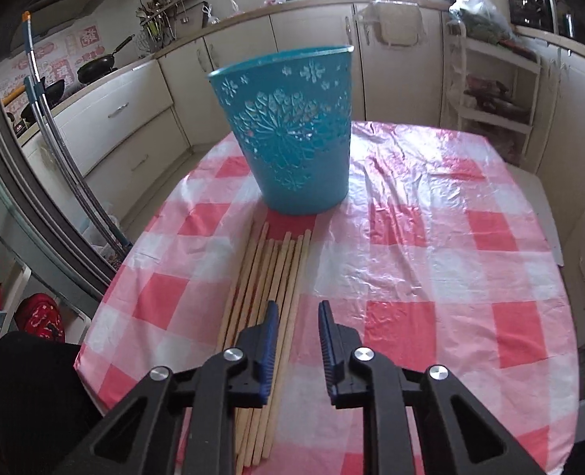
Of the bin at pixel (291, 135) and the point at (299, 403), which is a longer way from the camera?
The bin at pixel (291, 135).
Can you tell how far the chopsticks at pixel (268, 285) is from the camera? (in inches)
Approximately 8.0 in.
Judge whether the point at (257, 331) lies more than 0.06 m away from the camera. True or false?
True.
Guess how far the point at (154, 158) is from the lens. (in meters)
Approximately 1.198 m.
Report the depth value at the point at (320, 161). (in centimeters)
Approximately 20.5 cm.
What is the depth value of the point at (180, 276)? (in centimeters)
Approximately 22.8 cm.
